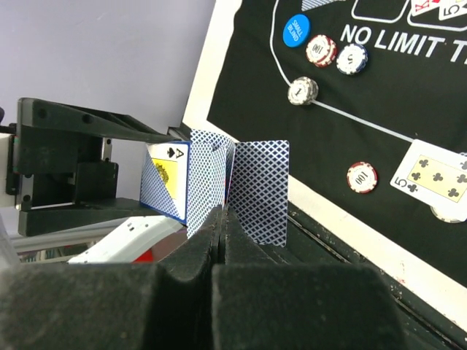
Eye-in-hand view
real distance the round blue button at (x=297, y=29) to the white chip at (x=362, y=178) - 261 millimetres
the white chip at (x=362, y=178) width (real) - 39 millimetres
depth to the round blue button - 459 millimetres
